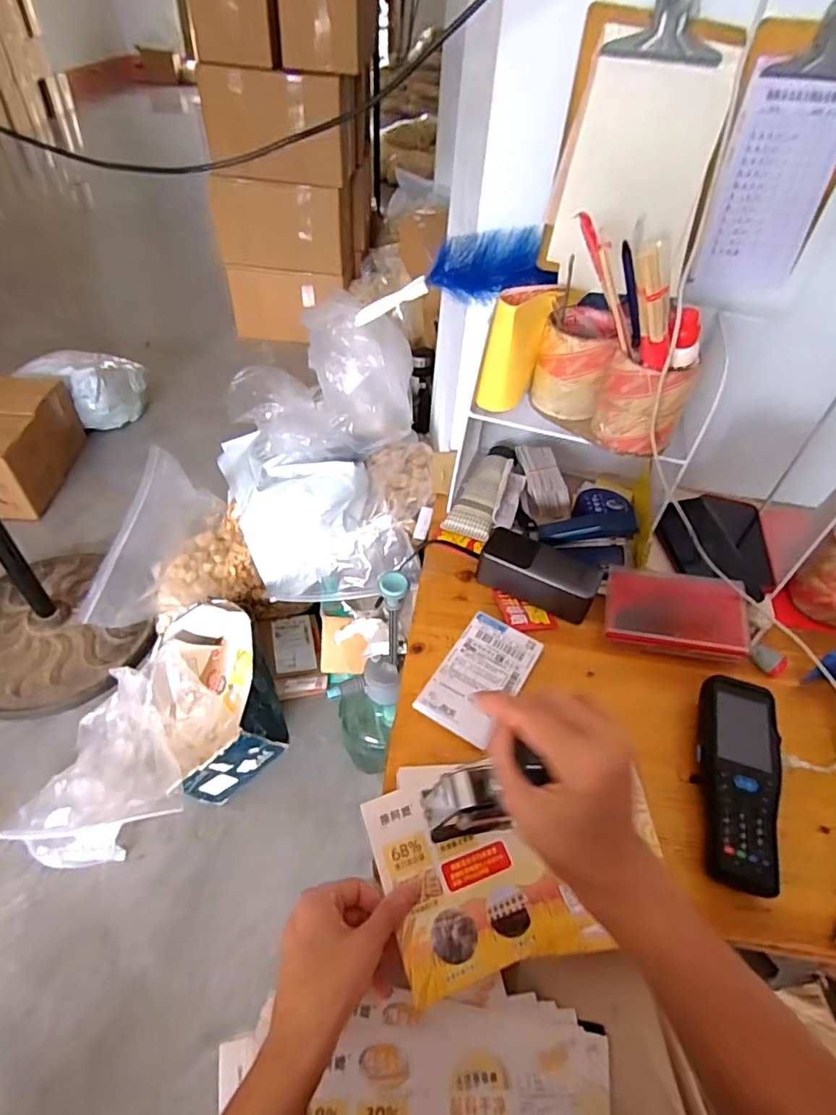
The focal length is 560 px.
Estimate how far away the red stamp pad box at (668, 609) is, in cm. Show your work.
Edge pixels: (605, 604), (749, 624)
True size ≈ 15.5 cm
Apparent size = √((749 - 605)² + (624 - 604)²) = 145 px
Distance from the camera = focal length · true size / apparent size = 560 · 15.5 / 145 = 59.9 cm
